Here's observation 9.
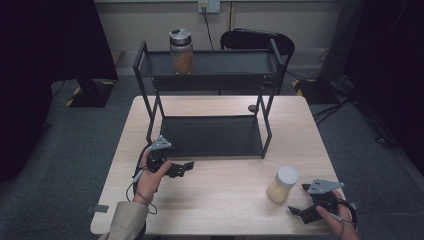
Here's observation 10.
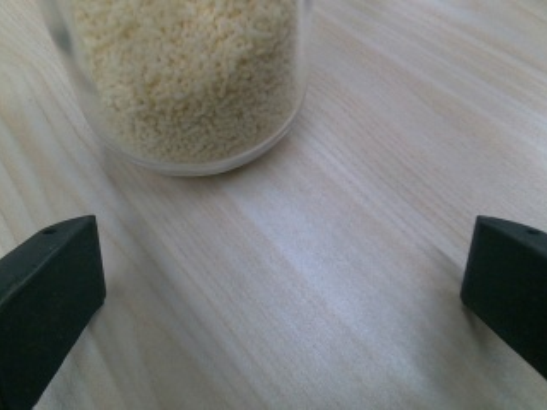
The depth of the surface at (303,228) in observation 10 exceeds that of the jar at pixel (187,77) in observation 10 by 1.3 inches.
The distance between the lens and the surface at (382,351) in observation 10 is 4.8 inches.
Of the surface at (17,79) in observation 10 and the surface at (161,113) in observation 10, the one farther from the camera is the surface at (17,79) in observation 10.
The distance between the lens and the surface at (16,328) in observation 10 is 2.4 inches.
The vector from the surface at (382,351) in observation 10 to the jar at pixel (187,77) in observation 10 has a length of 4.2 inches.
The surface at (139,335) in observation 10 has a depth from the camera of 4.8 inches.
